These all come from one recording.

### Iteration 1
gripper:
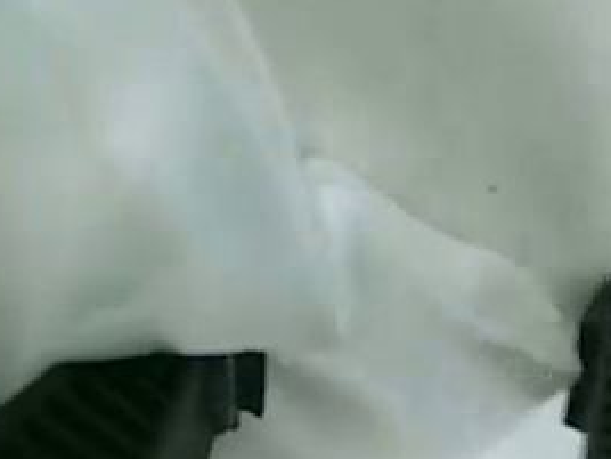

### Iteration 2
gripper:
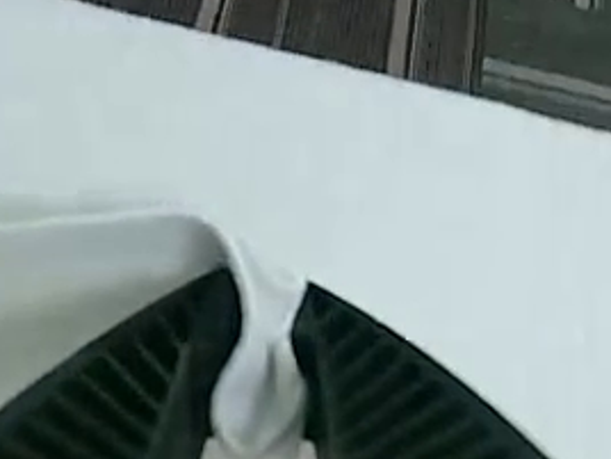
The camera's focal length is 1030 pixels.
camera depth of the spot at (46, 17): 34 cm
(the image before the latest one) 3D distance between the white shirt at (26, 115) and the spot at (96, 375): 3 cm
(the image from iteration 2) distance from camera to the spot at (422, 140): 35 cm
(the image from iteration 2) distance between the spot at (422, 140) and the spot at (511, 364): 8 cm
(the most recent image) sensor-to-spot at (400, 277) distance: 32 cm
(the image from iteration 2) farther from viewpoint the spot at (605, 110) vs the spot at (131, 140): The spot at (605, 110)
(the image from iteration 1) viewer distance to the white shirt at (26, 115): 10 cm
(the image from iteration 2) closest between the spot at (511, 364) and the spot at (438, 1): The spot at (511, 364)
